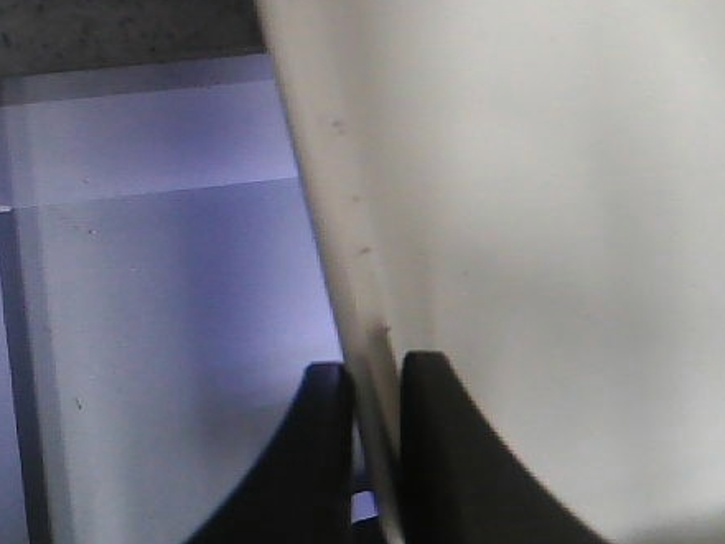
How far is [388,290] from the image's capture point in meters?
0.136

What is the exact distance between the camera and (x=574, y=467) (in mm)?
142

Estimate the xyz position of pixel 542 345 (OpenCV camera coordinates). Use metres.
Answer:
(0.030, 0.012, 0.138)

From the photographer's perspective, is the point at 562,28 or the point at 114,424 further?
the point at 114,424

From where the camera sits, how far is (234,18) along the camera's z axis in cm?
22.1

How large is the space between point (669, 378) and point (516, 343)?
0.088ft

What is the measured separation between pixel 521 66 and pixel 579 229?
2.9cm

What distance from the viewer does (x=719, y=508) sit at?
0.142 meters

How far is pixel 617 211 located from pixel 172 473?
968 mm

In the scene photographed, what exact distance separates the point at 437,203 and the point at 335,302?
23mm

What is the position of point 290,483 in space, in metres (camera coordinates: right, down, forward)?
(-0.007, 0.021, 0.084)

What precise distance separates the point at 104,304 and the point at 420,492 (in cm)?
96.4

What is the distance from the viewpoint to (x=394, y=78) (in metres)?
0.131

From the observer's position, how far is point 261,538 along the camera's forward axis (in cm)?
7.4

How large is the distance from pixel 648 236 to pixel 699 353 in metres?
0.022

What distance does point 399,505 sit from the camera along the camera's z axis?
115mm

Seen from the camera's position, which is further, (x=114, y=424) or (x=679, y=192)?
(x=114, y=424)

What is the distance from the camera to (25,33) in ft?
0.709

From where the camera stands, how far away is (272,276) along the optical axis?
39.47 inches

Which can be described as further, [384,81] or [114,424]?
[114,424]

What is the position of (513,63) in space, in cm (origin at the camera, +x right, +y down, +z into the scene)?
(2.5, -3.4, 13.2)
